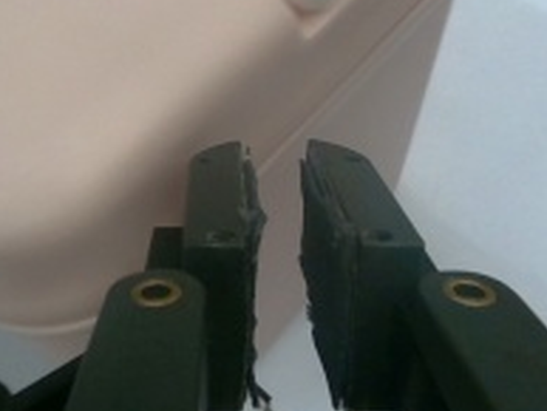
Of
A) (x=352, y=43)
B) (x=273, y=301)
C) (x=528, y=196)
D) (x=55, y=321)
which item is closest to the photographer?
(x=55, y=321)

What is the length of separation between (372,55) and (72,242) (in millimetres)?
84

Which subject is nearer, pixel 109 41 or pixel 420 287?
pixel 420 287

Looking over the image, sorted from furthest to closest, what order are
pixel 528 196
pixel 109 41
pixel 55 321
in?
pixel 528 196, pixel 109 41, pixel 55 321

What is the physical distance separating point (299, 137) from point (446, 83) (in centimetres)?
18.6

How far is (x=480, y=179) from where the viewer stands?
0.265 metres

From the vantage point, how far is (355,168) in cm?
9.6

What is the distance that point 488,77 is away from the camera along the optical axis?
294 millimetres

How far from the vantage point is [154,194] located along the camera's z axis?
8.7cm

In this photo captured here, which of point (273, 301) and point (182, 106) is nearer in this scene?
point (182, 106)

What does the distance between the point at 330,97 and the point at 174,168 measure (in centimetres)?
5.5

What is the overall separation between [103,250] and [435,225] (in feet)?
0.625

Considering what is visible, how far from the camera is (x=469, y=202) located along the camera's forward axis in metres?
0.260

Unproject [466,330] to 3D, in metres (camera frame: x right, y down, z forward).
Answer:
(0.020, 0.013, 0.067)

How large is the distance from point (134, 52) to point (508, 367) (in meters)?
0.079

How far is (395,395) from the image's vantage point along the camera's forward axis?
3.25 inches

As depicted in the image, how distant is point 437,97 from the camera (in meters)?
0.288

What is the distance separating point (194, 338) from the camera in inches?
2.50

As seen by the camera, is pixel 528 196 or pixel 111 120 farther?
pixel 528 196

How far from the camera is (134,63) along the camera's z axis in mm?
107

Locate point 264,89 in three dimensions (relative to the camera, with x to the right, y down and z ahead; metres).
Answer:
(-0.002, -0.020, 0.104)

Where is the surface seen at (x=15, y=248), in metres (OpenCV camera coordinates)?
(-0.040, 0.007, 0.094)
